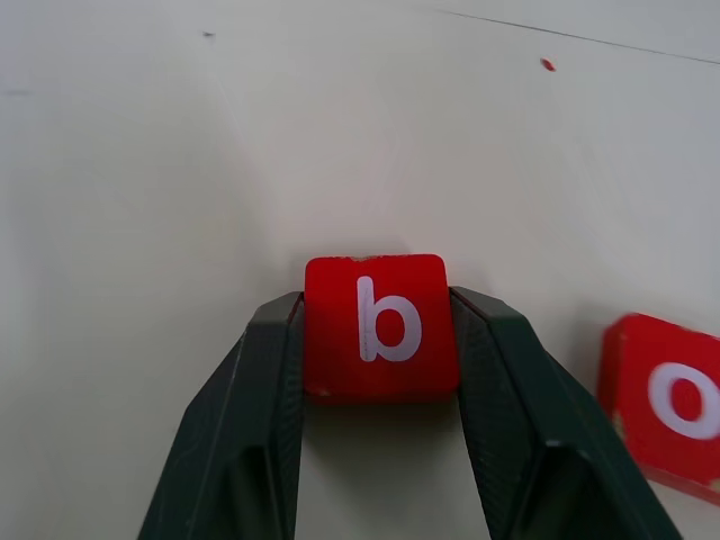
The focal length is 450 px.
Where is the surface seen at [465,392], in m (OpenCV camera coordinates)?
(0.022, 0.024, 0.085)

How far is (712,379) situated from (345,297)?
0.082m

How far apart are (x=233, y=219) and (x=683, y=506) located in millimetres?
124

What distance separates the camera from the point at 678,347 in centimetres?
9.9

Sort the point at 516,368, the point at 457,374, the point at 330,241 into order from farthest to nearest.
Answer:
the point at 330,241
the point at 457,374
the point at 516,368

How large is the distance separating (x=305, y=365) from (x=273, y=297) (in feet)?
0.091

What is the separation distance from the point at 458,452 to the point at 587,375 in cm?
3.5

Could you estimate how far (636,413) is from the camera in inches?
3.65

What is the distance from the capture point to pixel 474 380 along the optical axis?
3.14 inches

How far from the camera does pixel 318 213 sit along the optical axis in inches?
4.95

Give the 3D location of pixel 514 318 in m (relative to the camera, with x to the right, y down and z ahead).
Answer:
(0.028, 0.008, 0.076)

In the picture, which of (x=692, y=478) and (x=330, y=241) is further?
(x=330, y=241)

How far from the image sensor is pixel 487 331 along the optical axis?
0.074 meters

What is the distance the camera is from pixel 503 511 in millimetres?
67

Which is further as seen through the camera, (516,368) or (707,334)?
(707,334)

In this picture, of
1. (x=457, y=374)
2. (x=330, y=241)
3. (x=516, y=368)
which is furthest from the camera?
(x=330, y=241)

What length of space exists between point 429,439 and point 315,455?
0.081 ft

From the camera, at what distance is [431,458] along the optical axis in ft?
0.306

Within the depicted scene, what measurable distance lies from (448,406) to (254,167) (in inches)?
3.44

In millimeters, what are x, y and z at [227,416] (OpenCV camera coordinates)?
(-18, 21, 62)

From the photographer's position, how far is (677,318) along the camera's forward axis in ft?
0.352

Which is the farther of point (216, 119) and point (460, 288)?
point (216, 119)

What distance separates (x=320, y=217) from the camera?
12.5 cm
